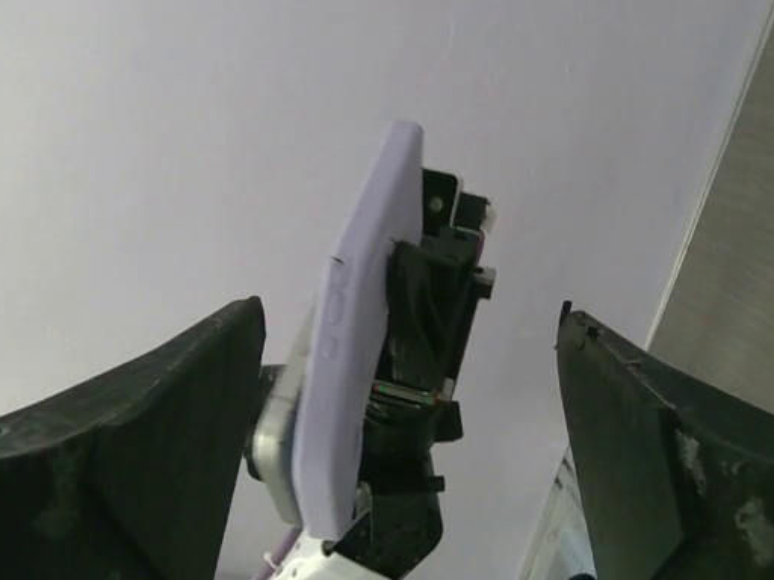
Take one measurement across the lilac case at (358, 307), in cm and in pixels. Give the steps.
Actual span ≈ 15.1 cm
Edge pixels: (306, 529), (403, 122)
Apparent span = √((403 - 306)² + (529 - 122)²) = 418 px
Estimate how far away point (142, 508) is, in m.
0.083
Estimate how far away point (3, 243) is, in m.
0.677
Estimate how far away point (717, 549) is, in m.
0.067
